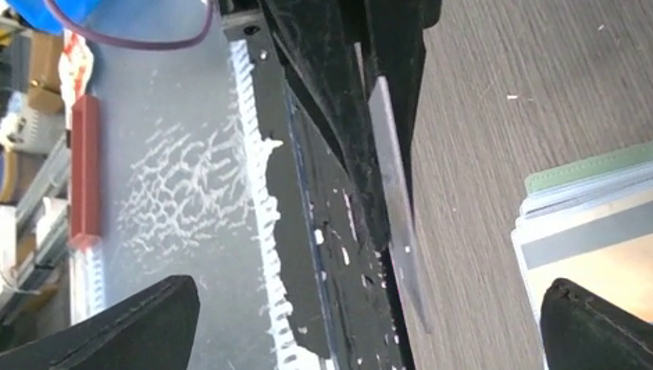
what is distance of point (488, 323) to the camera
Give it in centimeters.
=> approx. 31.9 centimeters
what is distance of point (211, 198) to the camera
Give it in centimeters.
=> approx. 56.9 centimeters
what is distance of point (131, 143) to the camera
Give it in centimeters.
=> approx. 74.2 centimeters
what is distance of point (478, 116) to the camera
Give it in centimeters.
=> approx. 34.6 centimeters
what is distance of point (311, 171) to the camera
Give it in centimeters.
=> approx. 46.0 centimeters
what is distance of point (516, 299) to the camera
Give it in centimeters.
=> approx. 30.8 centimeters
